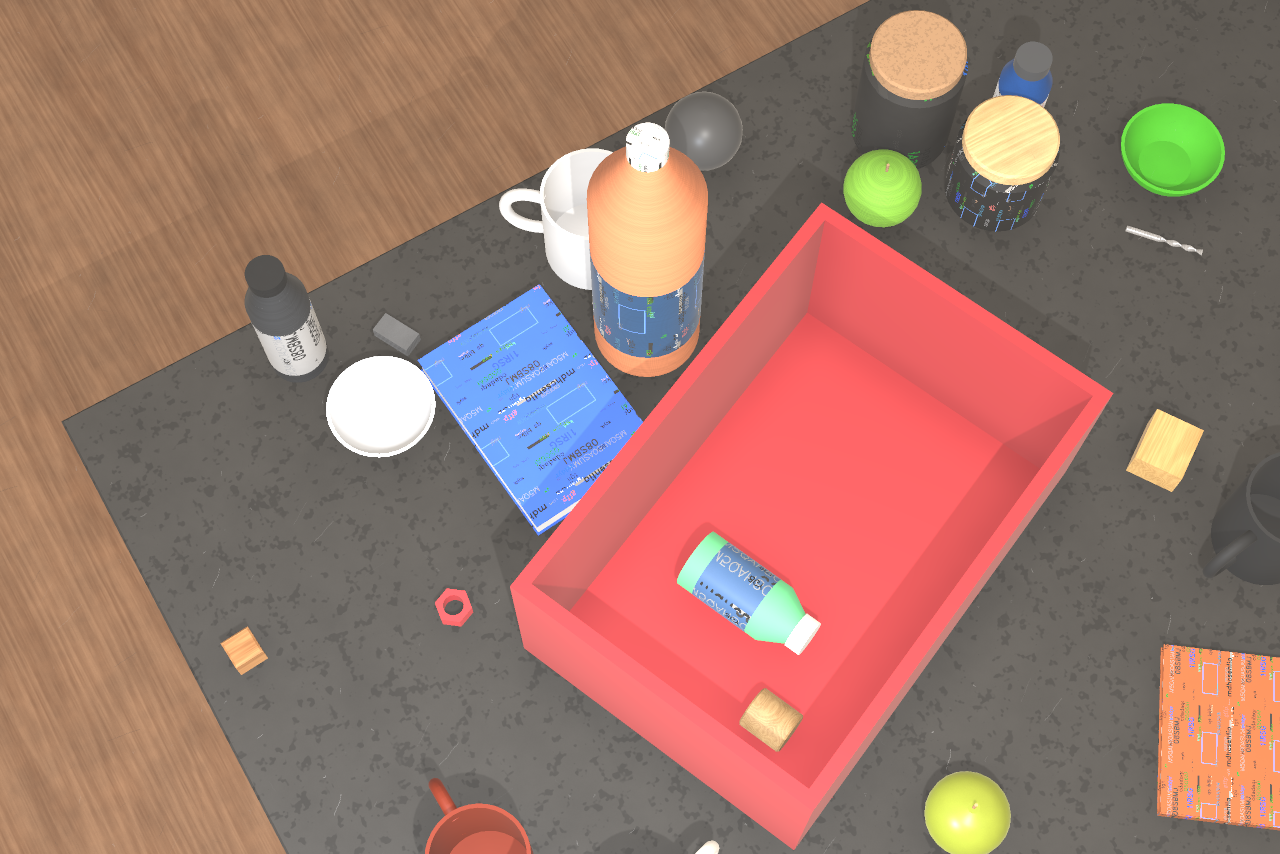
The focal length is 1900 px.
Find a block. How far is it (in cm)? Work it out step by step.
Pixel: (1165, 450)
Opposite edges: (1150, 481), (1179, 419)
Apparent size = sqrt((1179 - 1150)^2 + (481 - 419)^2) = 68 px
Actual size: about 5.5 cm
Distance = focal length * actual size / apparent size = 1900 * 5.5 / 68 = 153.7 cm
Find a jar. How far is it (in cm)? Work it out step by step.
Pixel: (910, 86)
Opposite edges: (892, 150), (930, 12)
Apparent size = sqrt((930 - 892)^2 + (150 - 12)^2) = 143 px
Actual size: about 11.8 cm
Distance = focal length * actual size / apparent size = 1900 * 11.8 / 143 = 156.8 cm
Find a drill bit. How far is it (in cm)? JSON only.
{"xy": [1161, 239], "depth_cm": 161.3}
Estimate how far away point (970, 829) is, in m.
1.382
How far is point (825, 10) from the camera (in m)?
2.594
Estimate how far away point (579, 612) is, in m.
1.495
